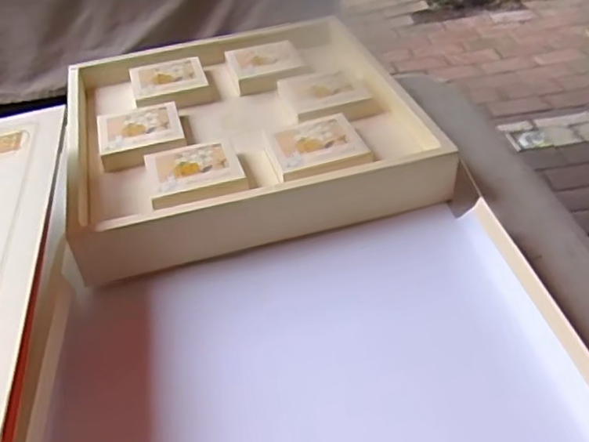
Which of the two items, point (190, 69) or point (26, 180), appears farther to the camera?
point (190, 69)

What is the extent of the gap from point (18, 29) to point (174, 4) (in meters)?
0.592

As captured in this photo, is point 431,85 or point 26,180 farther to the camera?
point 431,85

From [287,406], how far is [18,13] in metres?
2.206

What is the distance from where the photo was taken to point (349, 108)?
661mm

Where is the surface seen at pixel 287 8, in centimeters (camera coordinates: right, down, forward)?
(-2.8, -81.1, 235.1)

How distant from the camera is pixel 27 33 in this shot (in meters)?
2.266

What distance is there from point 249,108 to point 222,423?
0.382m

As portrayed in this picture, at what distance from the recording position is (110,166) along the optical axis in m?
0.619

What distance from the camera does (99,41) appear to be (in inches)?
82.30

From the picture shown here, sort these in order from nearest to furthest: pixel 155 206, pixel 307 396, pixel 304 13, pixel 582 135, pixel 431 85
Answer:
pixel 307 396 < pixel 155 206 < pixel 431 85 < pixel 582 135 < pixel 304 13

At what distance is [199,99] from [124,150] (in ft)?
0.450

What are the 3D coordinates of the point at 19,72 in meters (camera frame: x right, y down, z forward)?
(-1.024, -0.553, 2.300)

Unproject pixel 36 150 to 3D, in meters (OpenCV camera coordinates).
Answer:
(-0.217, -0.059, 0.520)

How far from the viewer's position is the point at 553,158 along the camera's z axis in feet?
6.586

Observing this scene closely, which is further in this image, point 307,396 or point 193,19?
point 193,19

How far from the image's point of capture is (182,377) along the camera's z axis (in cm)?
47.1

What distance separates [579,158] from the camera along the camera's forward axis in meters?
2.058

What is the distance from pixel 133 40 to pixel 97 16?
138 millimetres

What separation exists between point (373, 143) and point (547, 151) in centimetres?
158.1

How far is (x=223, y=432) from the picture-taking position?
17.61 inches

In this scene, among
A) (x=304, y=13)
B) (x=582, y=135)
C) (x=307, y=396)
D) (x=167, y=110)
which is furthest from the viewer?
(x=304, y=13)

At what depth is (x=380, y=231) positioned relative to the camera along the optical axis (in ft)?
1.965
